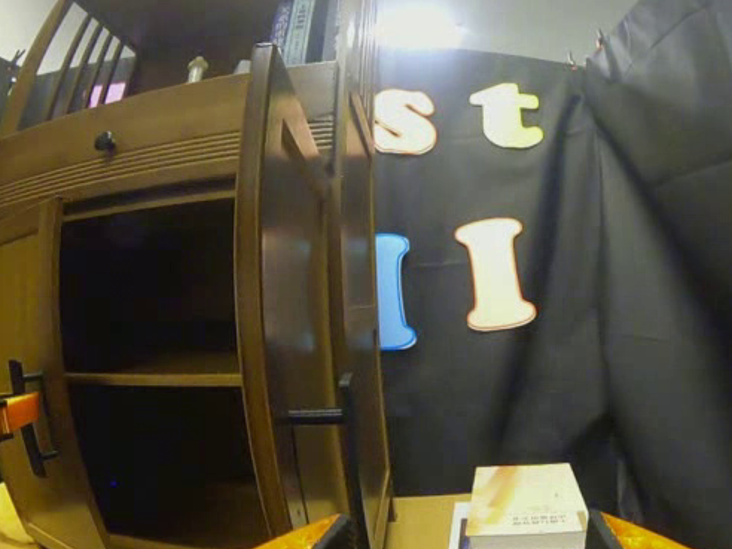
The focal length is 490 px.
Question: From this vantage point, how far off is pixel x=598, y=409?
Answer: 104.1 cm.

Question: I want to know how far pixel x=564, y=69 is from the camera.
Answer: 133.0 cm.

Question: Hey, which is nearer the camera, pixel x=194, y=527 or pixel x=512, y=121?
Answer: Pixel x=194, y=527.

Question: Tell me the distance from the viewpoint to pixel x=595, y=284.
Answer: 112.7 cm.

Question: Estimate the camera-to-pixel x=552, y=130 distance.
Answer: 127.1 cm.

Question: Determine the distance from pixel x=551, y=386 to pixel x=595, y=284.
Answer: 32.2 cm.

